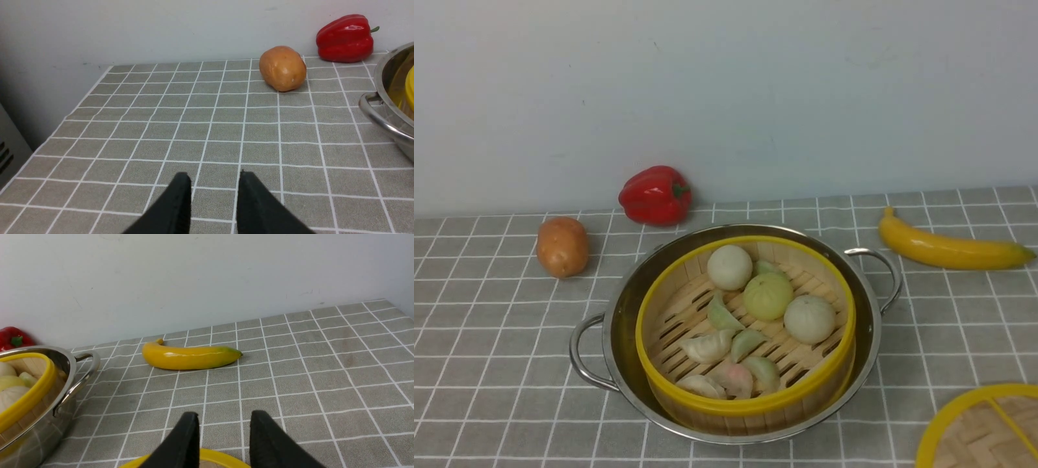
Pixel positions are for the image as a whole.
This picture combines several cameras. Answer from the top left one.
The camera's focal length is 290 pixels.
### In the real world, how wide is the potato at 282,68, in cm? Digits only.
6.4

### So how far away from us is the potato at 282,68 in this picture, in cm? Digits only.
42.9

